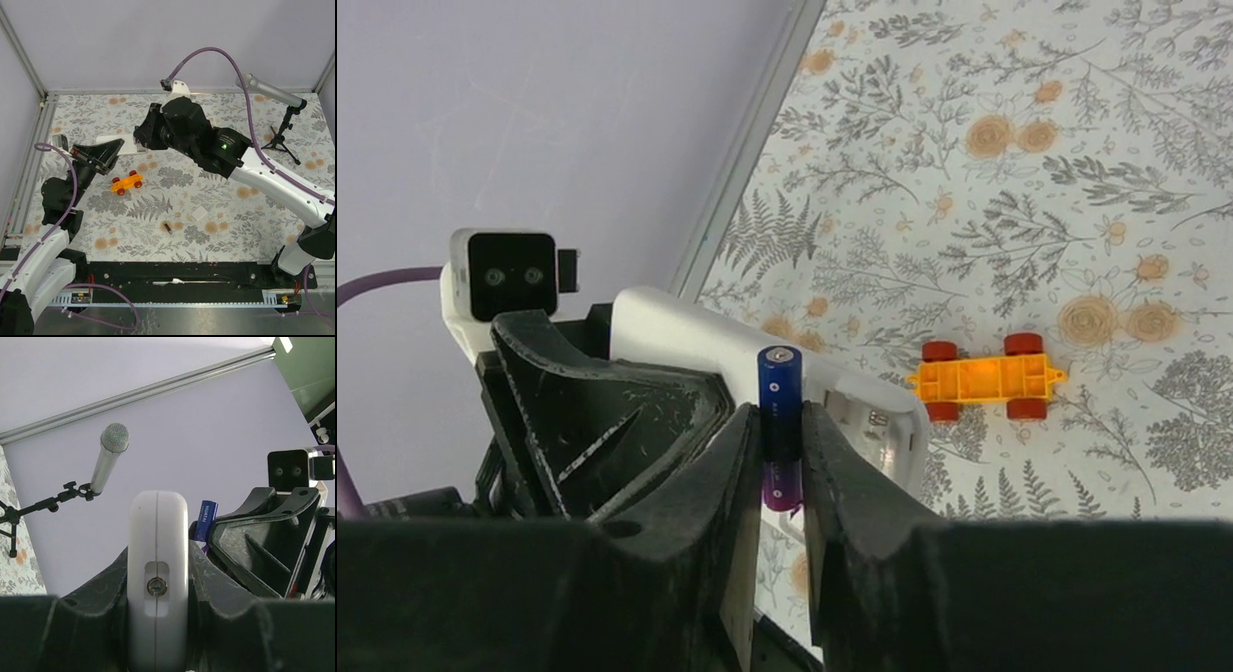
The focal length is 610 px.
The point at (x=359, y=255) lies at roughly 51 cm from the camera.
Looking through the camera, the point at (x=359, y=30) is about 46 cm away.
Seen from the camera, the remote at pixel (x=711, y=340) lies at a depth of 19 cm.
The 3D distance between the point at (x=359, y=255) and the blue-purple battery at pixel (x=780, y=412) comes to 52 cm.
Judging by eye, the blue-purple battery at pixel (x=780, y=412) is 14 cm from the camera.
Ranking the point at (x=983, y=167) and the point at (x=1188, y=140) by depth, the farther comes out as the point at (x=983, y=167).
The point at (x=608, y=186) has a depth from the camera of 65 cm.
